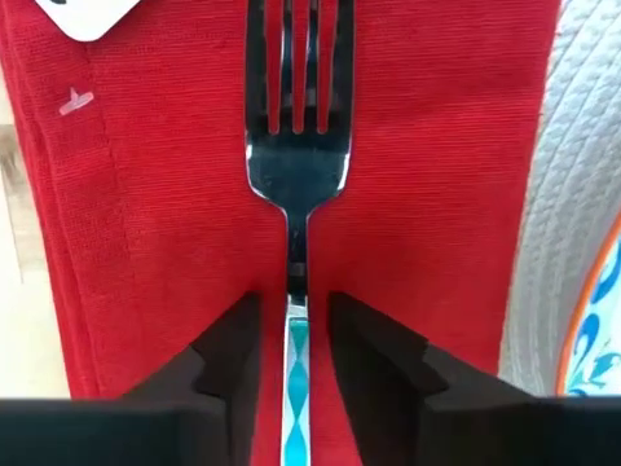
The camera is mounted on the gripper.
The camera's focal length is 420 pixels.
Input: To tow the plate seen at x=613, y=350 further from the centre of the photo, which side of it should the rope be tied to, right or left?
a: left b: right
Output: b
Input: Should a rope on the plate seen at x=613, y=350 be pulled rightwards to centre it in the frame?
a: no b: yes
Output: a
